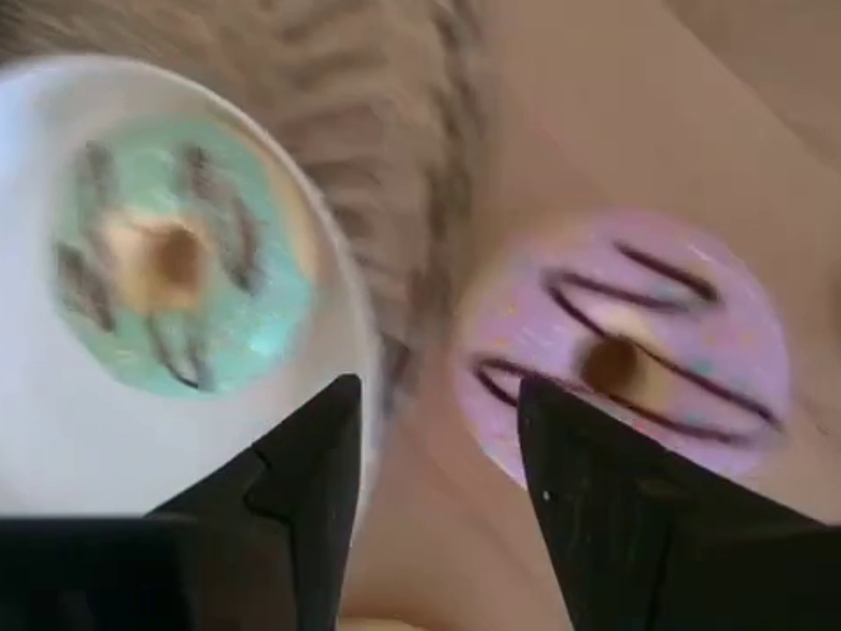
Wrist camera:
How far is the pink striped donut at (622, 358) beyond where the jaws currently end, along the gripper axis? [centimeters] 5.5 cm
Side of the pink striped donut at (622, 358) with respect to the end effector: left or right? right
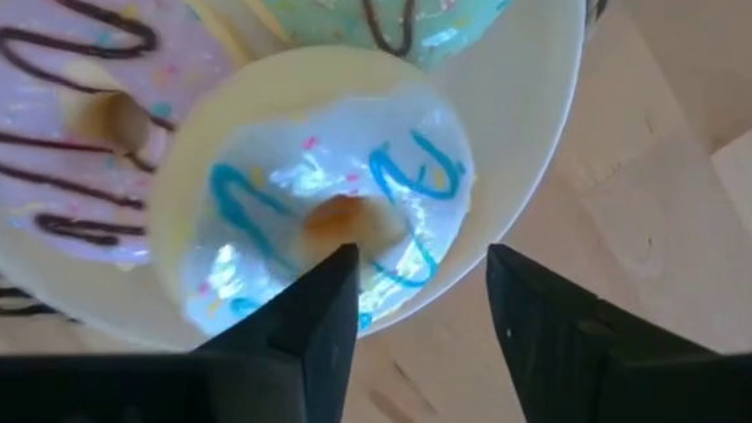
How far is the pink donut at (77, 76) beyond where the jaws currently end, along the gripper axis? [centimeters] 1.1 cm
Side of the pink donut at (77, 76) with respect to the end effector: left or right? left
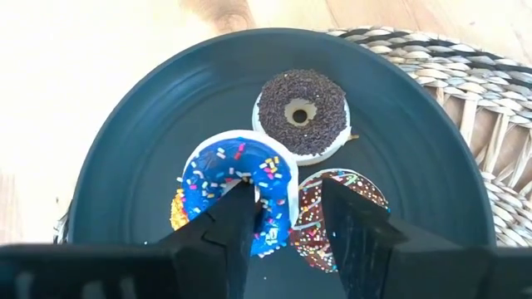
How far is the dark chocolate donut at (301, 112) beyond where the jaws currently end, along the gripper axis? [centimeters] 3.8 cm
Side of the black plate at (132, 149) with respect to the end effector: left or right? left
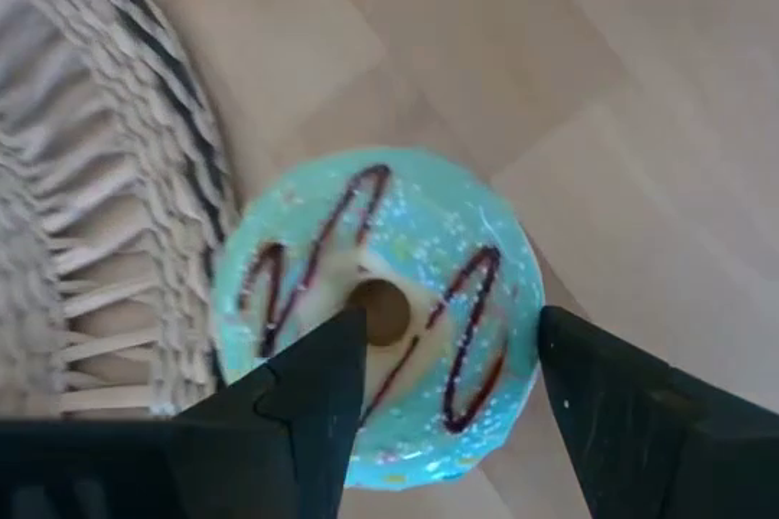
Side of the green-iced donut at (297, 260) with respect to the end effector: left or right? left
